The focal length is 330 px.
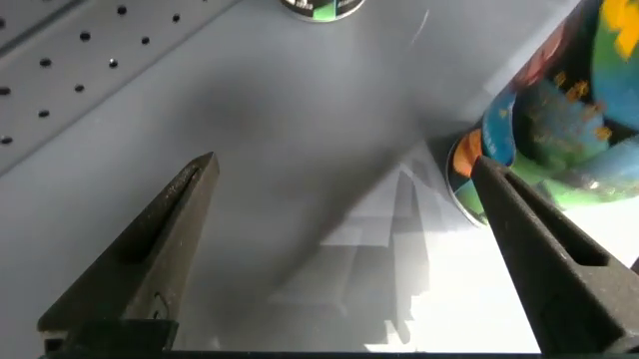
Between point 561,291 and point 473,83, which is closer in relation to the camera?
point 561,291

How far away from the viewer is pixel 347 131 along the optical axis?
178mm

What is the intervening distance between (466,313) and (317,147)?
4.39 inches

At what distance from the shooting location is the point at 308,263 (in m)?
0.16

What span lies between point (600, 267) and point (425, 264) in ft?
0.30

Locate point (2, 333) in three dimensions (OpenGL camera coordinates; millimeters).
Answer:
(-146, -69, -148)

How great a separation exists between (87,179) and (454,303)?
0.649 feet

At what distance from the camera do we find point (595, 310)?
0.07 metres

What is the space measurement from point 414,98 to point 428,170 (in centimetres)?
4.1

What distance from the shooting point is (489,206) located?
11.0cm

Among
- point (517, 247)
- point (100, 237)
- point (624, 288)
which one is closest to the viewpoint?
point (624, 288)

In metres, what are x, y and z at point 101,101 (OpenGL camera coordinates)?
(-0.124, 0.047, -0.181)

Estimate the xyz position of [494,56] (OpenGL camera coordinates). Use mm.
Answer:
(102, 76, -191)

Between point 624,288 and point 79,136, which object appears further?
point 79,136

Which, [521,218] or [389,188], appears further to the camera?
[389,188]

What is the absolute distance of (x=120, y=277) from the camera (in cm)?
7.1

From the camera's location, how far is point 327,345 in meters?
0.15

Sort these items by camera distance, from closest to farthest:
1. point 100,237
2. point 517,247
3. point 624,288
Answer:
point 624,288 → point 517,247 → point 100,237

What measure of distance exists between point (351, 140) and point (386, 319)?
0.306ft

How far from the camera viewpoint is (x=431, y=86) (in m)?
0.18

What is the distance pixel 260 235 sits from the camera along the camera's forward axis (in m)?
0.16

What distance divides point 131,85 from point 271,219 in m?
0.11

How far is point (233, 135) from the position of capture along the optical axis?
0.18 m
